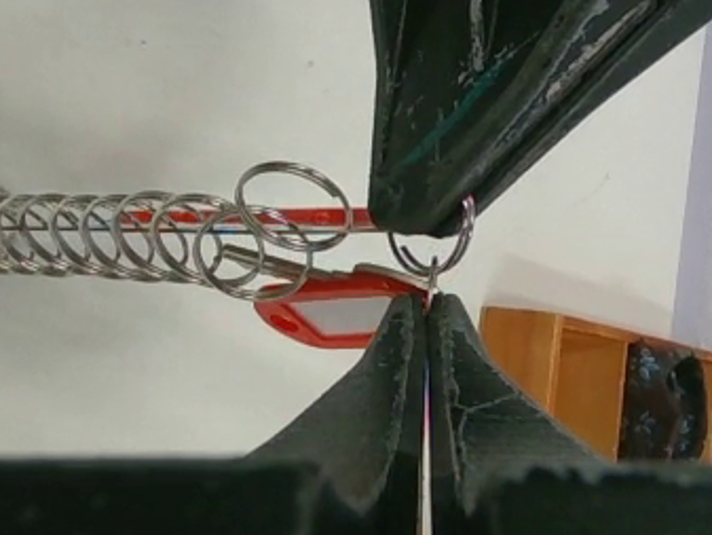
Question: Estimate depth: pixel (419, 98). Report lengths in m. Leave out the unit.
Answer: 0.139

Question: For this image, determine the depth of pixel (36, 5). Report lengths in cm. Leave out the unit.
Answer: 26.3

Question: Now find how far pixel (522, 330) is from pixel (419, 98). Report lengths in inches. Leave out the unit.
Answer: 12.0

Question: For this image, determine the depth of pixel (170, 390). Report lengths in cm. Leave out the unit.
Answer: 30.8

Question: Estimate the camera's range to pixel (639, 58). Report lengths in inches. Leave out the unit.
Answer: 4.9

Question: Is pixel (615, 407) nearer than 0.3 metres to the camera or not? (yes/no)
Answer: no

